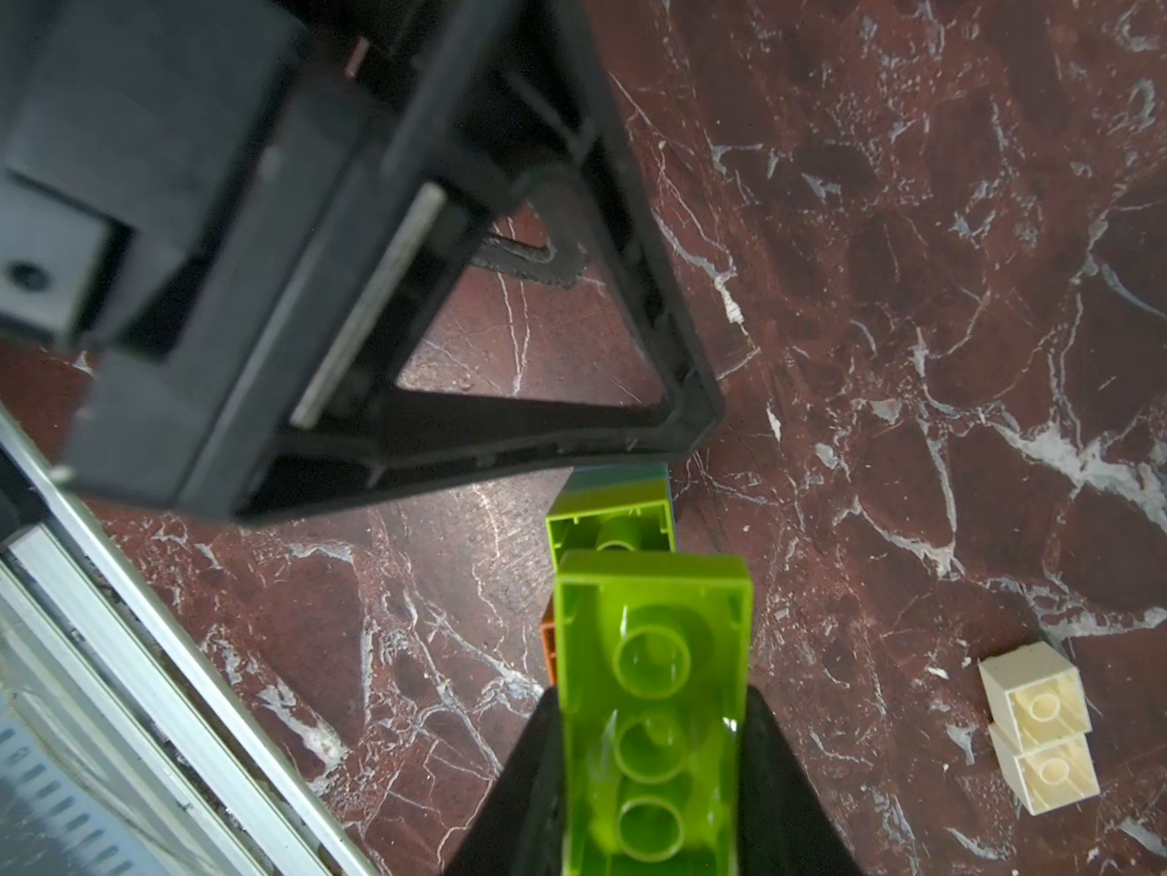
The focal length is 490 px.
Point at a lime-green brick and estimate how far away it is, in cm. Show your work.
Position in the image: (652, 612)
Edge pixels: (562, 712), (744, 712)
Size in pixels = 744 − 562 = 182 px
Actual size ≈ 3.1 cm
Depth = focal length × actual size / size in pixels = 490 × 3.1 / 182 = 8.3 cm
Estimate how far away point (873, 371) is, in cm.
21.5
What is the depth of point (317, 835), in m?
0.264
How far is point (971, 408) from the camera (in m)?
0.217
